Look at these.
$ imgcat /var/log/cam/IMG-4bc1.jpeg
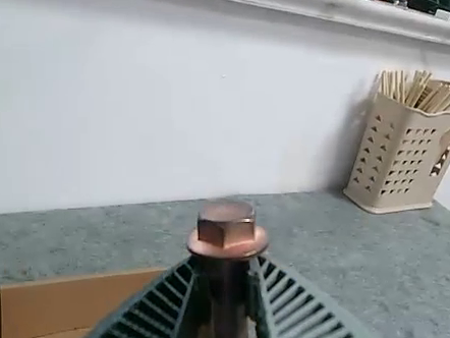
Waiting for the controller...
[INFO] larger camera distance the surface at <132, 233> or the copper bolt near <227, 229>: The surface at <132, 233>.
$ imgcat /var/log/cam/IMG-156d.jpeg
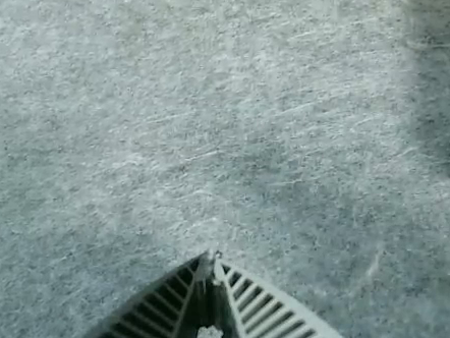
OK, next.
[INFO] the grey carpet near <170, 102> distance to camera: 22.9 centimetres.
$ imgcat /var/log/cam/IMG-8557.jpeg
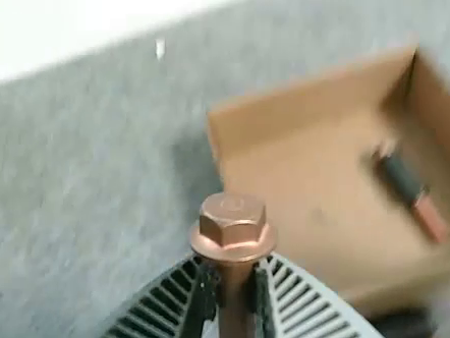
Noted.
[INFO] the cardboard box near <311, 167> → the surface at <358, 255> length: 7.4 centimetres.
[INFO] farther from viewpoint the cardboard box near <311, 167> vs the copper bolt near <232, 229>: The cardboard box.
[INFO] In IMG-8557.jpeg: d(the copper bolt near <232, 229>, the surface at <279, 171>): 22.4 centimetres.
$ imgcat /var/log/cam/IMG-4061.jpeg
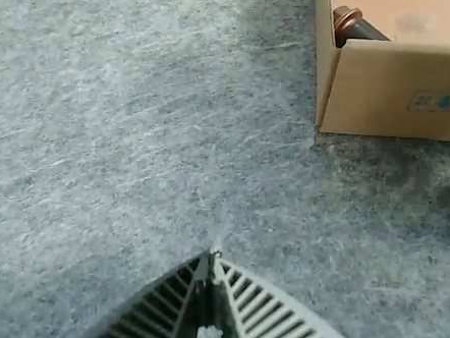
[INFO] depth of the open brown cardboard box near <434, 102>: 18.6 centimetres.
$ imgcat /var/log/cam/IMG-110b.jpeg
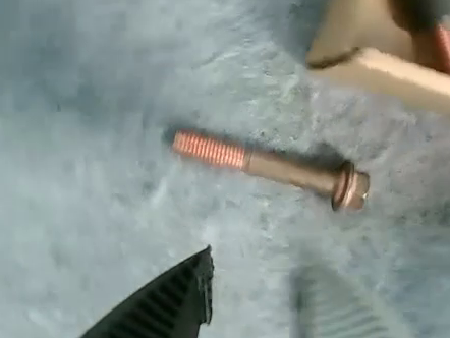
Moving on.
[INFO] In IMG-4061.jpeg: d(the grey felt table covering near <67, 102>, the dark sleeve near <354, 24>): 14.3 centimetres.
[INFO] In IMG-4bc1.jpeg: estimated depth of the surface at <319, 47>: 55.8 centimetres.
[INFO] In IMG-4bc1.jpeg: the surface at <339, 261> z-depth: 52.3 centimetres.
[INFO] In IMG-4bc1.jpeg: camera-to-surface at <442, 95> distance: 62.7 centimetres.
